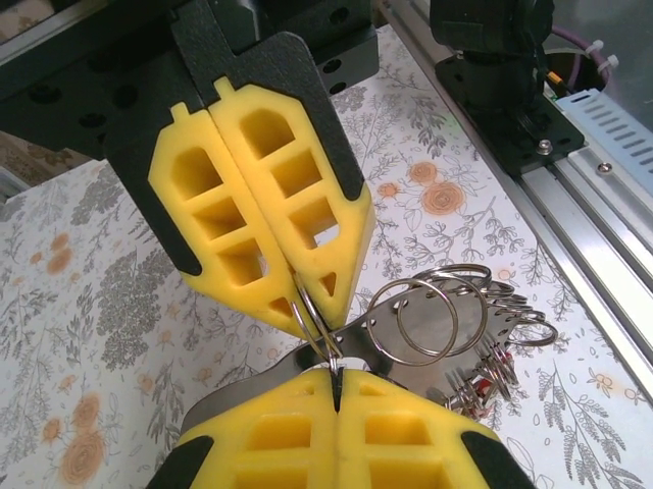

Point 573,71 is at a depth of 40.9 centimeters.
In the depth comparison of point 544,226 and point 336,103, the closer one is point 544,226.
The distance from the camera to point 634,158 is 33.0 centimeters.
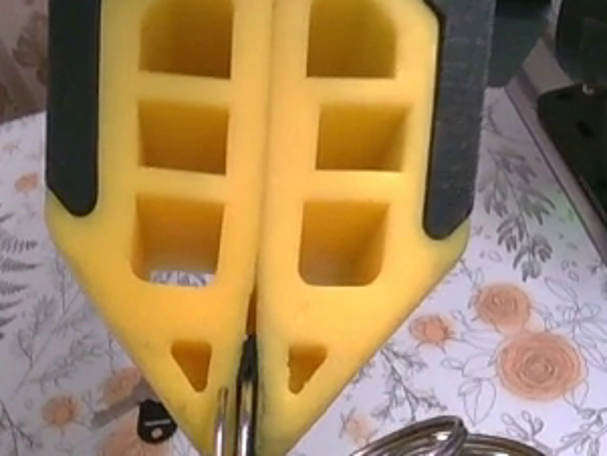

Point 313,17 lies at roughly 9.6 centimeters from the camera.
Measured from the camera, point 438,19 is 9.6 centimeters away.
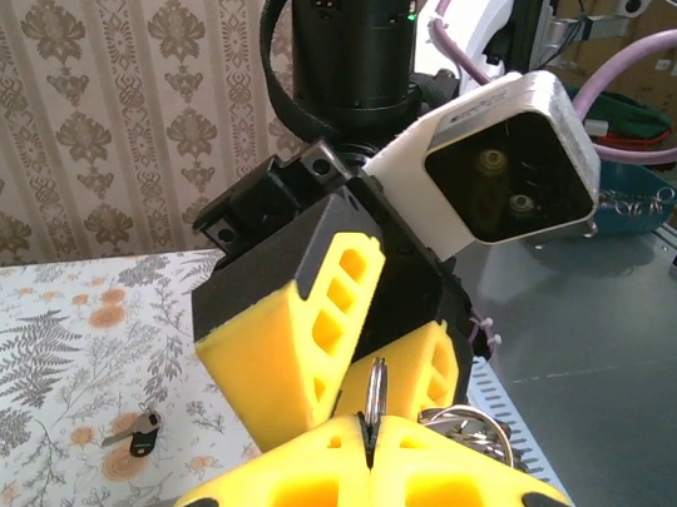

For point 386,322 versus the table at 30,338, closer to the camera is point 386,322.
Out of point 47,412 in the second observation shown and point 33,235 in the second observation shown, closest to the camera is point 47,412 in the second observation shown.
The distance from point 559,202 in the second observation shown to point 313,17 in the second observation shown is 38.4 centimeters.
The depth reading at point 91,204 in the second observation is 9.1 centimeters.
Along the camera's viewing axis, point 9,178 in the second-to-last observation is 58.5 centimeters out.
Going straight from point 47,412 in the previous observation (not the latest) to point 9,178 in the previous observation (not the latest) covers 23.4 centimeters.
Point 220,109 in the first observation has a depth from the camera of 8.8 centimeters.
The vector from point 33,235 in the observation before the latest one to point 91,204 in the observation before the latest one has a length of 46.8 centimeters.
